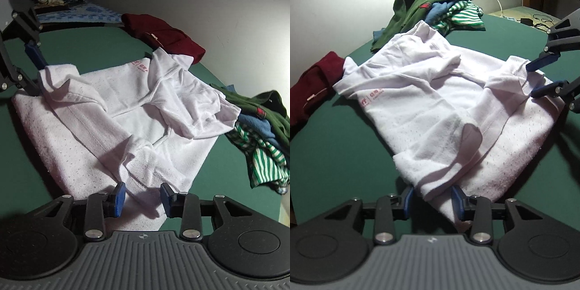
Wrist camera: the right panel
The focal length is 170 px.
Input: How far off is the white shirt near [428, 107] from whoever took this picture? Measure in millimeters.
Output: 242 millimeters
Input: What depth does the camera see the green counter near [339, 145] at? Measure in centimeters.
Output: 26.1 centimeters
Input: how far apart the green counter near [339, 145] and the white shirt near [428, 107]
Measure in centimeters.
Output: 17.1 centimeters
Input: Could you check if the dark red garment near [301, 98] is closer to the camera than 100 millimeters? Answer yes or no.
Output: no
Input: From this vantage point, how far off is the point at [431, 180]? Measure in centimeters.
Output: 14.7 centimeters
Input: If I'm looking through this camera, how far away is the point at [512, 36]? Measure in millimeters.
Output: 337 millimeters
